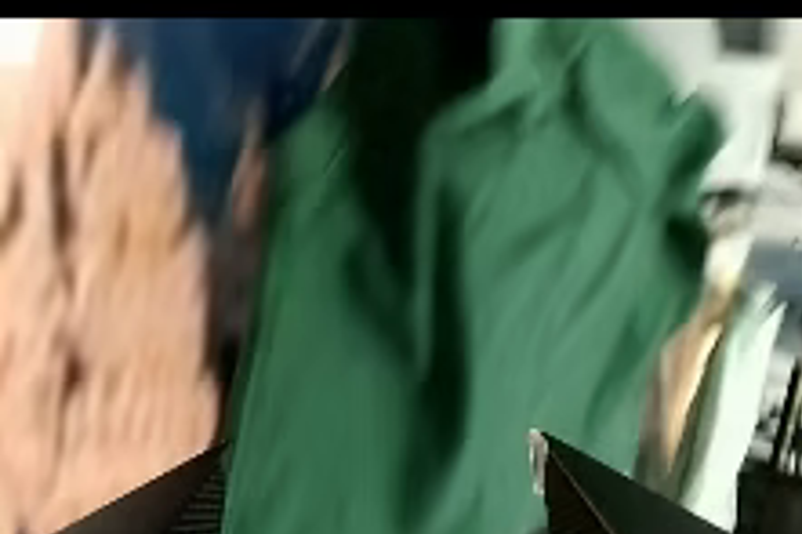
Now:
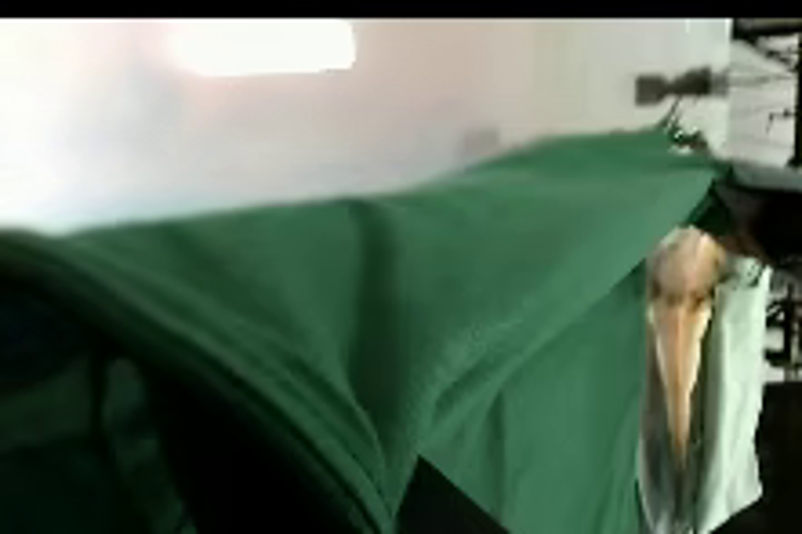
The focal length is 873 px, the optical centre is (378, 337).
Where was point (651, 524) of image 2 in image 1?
hidden
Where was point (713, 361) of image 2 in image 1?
[714, 381]
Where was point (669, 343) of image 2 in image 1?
[677, 351]
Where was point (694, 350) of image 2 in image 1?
[699, 366]
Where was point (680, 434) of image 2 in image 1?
[670, 447]
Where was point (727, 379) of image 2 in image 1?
[724, 401]
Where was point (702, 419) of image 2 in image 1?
[693, 438]
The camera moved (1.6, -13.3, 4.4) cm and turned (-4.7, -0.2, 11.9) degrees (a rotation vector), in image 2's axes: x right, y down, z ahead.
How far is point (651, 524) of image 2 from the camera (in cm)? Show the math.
Match in image 1: hidden, so can't triangulate
Estimated depth: about 89.5 cm
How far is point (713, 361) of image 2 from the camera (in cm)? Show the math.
Match in image 1: (714, 381)
Lens distortion: small
Without the rotation = (714, 381) rotated by (4.7, 0.2, -11.9) degrees = (713, 239)
Shift in y = 239 - 361 = -122 px
Pixels from centre = 239 - 337 = -98 px
Depth = (focal length * move down - pixels from centre * move ahead) / shift = (873 * (-13.3) - (-98) * 4.4) / (-122) = (-11610.9 - (-431.2)) / (-122) = -11179.7 / (-122) = 91.6 cm
